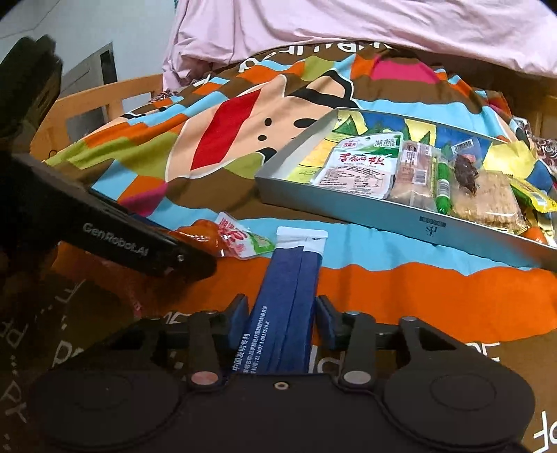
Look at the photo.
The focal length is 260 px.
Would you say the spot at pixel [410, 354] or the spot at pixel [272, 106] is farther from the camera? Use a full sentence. Ranking the spot at pixel [410, 354] and the spot at pixel [272, 106] by depth, the farther comes out as the spot at pixel [272, 106].
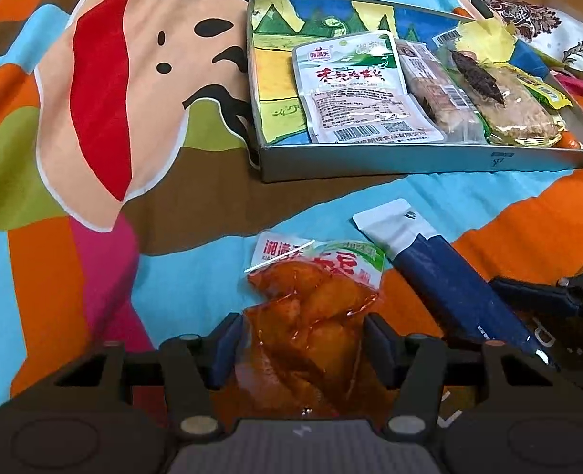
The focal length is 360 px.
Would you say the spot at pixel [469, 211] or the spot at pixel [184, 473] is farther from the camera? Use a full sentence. Ranking the spot at pixel [469, 211] and the spot at pixel [184, 473] by depth, the farther comes out as the spot at pixel [469, 211].
